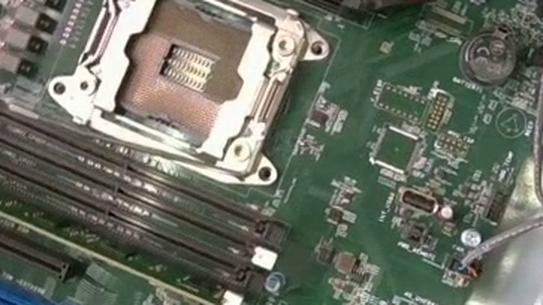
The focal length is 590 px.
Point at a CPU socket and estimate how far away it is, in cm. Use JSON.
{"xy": [187, 63], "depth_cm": 24.5}
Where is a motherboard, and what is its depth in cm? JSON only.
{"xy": [163, 163], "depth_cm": 24.4}
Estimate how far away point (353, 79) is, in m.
0.244
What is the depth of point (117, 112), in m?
0.242
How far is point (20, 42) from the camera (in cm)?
24.1
